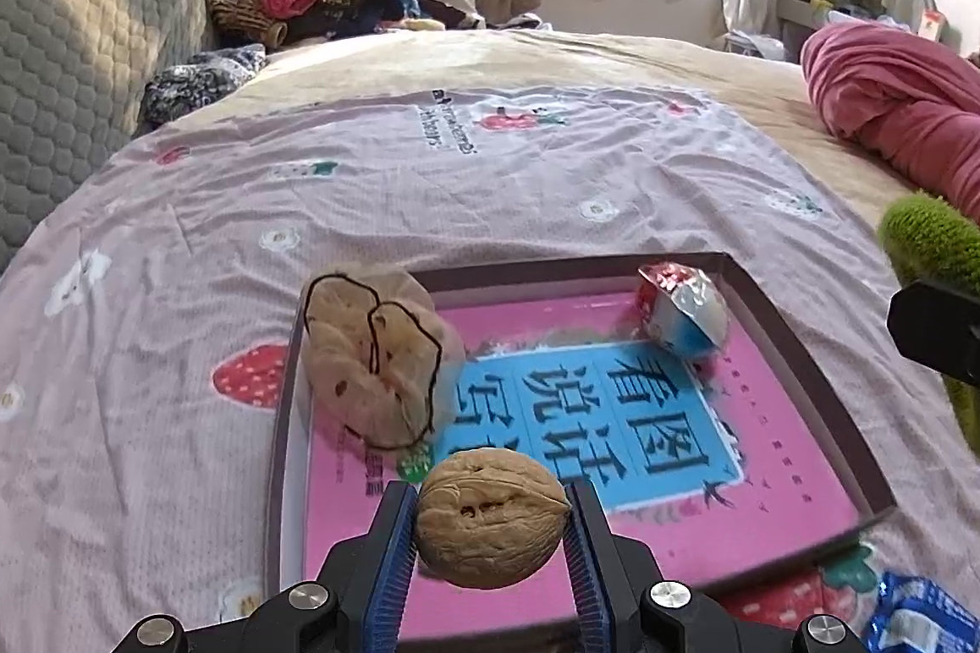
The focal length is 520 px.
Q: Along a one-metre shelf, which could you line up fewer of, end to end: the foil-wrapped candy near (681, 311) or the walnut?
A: the foil-wrapped candy
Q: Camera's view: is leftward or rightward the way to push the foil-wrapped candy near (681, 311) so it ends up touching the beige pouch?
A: leftward
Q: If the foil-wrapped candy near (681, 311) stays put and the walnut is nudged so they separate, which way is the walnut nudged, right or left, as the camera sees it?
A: left
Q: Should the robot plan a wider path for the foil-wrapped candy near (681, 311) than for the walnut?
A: yes
